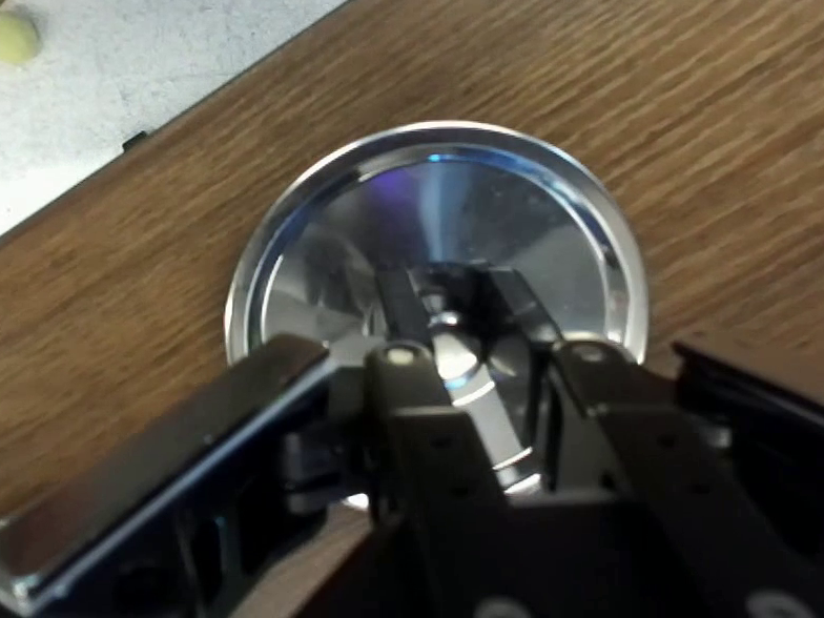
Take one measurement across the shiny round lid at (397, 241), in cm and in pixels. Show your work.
Actual size ≈ 8.8 cm
Edges: (249, 242), (634, 241)
Size in pixels = sqrt((634 - 249)^2 + (242 - 241)^2) = 385 px
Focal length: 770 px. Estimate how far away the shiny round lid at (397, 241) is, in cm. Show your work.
Depth = focal length * actual size / size in pixels = 770 * 8.8 / 385 = 17.6 cm
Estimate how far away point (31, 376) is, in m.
0.193
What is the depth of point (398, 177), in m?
0.173
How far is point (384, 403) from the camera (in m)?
0.111
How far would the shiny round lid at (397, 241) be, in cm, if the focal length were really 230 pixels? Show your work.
Depth = focal length * actual size / size in pixels = 230 * 8.8 / 385 = 5.3 cm
